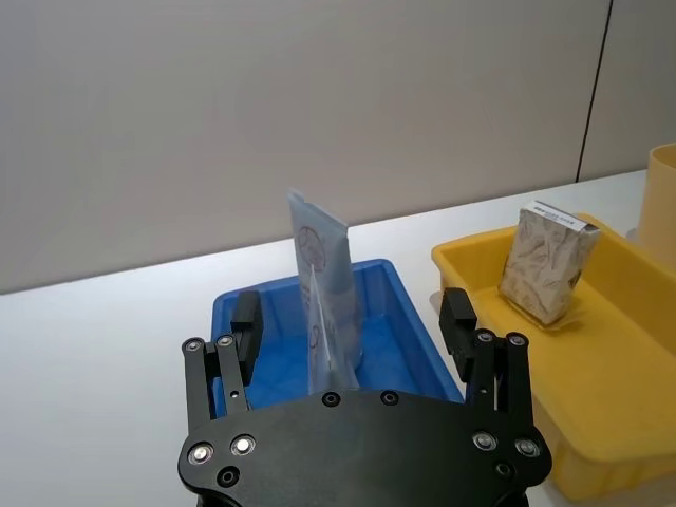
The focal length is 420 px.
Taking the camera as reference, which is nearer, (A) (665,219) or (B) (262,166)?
(A) (665,219)

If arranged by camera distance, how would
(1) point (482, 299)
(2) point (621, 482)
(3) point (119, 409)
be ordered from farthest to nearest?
(1) point (482, 299)
(3) point (119, 409)
(2) point (621, 482)

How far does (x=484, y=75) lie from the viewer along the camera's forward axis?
1.724 feet

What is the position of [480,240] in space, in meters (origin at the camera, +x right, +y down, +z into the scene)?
(0.149, -0.015, 0.433)

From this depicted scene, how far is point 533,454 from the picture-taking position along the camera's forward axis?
0.11 metres

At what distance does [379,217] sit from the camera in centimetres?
60.8

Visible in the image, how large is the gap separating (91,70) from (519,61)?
0.50m

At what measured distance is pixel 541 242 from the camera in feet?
1.28

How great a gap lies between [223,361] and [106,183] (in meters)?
0.42

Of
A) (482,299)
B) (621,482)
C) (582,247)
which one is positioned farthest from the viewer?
(482,299)

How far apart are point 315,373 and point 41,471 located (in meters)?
0.28

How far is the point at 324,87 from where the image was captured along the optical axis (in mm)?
483

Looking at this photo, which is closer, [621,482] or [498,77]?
[621,482]

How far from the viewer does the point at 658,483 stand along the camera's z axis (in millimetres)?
291

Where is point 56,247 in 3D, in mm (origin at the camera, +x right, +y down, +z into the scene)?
(-350, -9, 513)

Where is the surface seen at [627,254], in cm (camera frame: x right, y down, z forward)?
(27.8, -0.1, 39.3)

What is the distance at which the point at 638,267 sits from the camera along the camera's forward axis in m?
0.39

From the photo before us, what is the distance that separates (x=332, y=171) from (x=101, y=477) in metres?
0.41

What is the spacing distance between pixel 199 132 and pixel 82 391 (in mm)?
300

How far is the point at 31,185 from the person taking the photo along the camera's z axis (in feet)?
1.52

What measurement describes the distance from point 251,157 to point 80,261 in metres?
0.26

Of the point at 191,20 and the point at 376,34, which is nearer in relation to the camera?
the point at 191,20

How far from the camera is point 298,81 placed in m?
0.47
